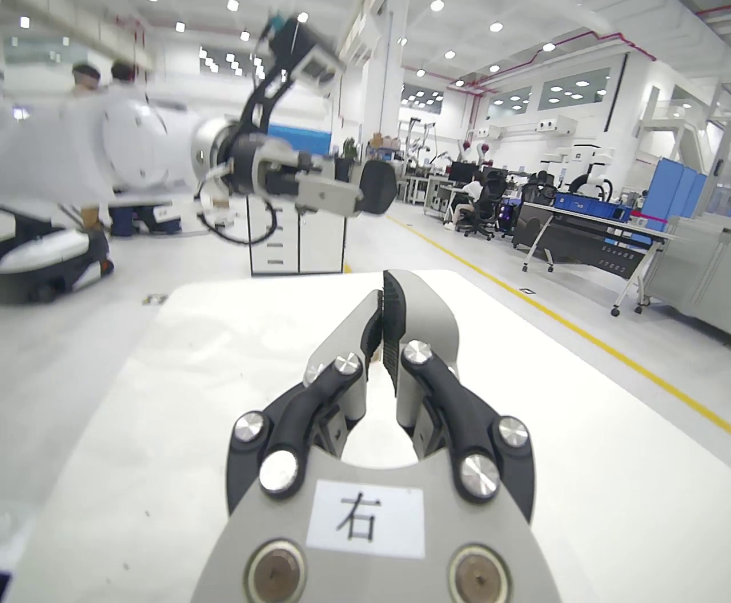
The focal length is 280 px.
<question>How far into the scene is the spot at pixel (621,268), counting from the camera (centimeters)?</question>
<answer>about 214.7cm</answer>
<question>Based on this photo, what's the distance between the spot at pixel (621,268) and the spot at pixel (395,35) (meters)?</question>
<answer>about 4.987m</answer>
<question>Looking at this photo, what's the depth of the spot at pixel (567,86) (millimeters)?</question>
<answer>about 5212mm</answer>
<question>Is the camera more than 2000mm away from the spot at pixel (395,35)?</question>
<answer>yes</answer>
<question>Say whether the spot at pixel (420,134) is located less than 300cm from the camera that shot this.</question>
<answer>no</answer>
